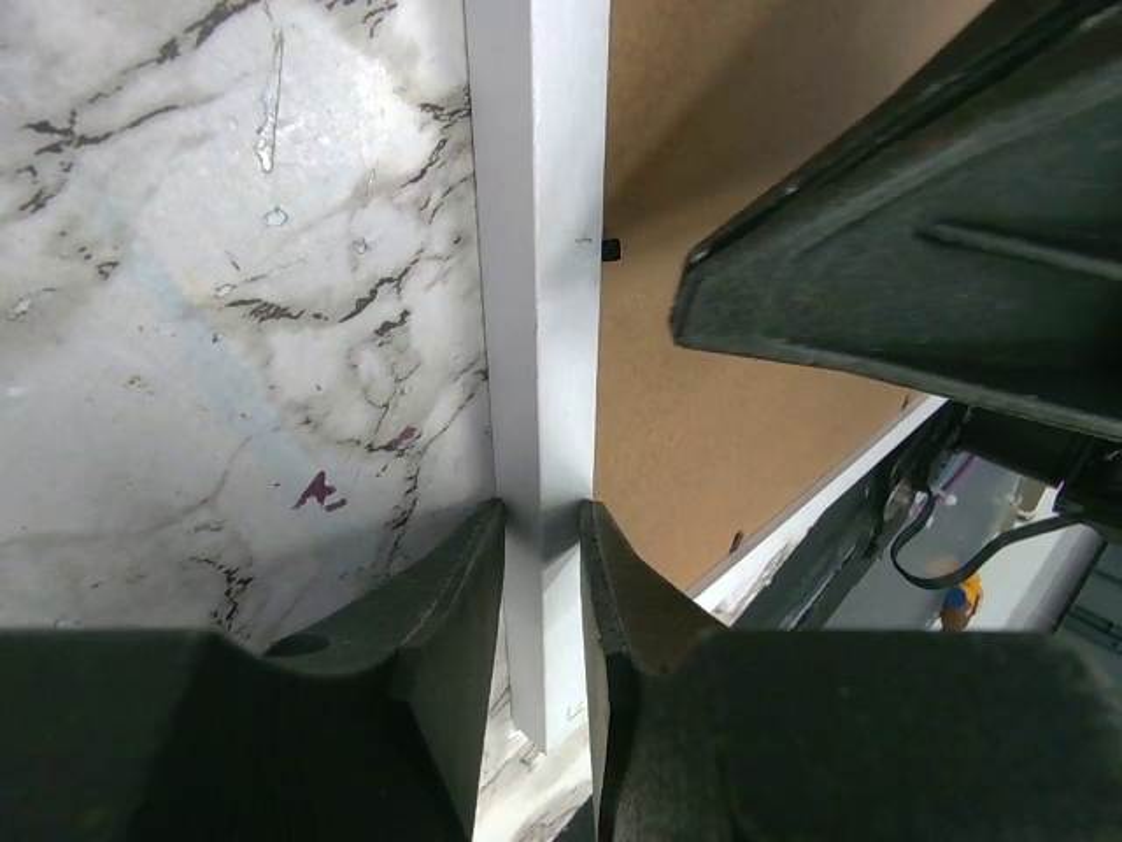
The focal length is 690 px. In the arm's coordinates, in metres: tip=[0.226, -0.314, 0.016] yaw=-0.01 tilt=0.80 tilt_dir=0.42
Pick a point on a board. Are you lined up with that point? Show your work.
Board: at (702, 402)
Going straight down, the gripper lands at: (535, 516)
Error right in the image: about 0.062 m
Error up in the image: about 0.003 m
Image right, in the arm's axes = (cos(yaw), sin(yaw)) = (cos(-0.01), sin(-0.01)) = (1.000, -0.010)
Image up, in the arm's axes = (-sin(yaw), cos(yaw)) = (0.010, 1.000)
Move = error right * image right + error up * image up = 0.062 * (1.000, -0.010) + 0.003 * (0.010, 1.000) = (0.062, 0.002) m
Goal = tip + move = (0.226, -0.314) + (0.062, 0.002) = (0.288, -0.312) m
Length of the move = sqrt(0.062^2 + 0.002^2) = 0.062 m
Lined up (within 0.02 m)? 0.062 >= 0.02, so no
